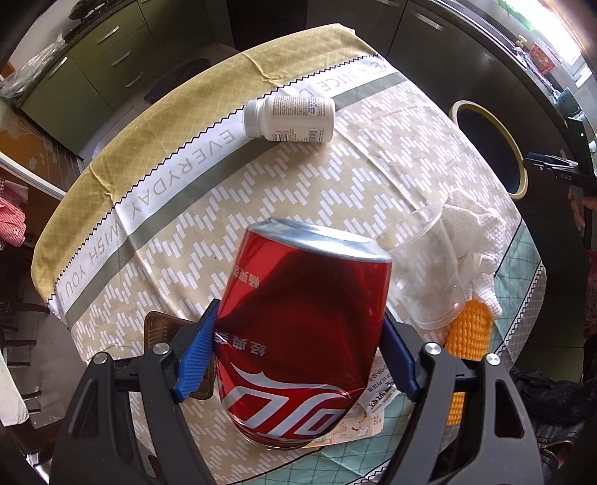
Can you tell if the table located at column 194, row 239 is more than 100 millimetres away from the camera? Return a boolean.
True
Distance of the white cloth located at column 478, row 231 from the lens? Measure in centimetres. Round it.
15 centimetres
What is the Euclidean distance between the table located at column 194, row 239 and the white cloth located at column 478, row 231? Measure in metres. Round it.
0.26 metres
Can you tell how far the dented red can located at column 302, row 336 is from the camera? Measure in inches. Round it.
3 inches
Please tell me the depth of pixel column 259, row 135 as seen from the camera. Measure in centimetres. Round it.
20 centimetres
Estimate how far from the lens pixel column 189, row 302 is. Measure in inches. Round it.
7 inches
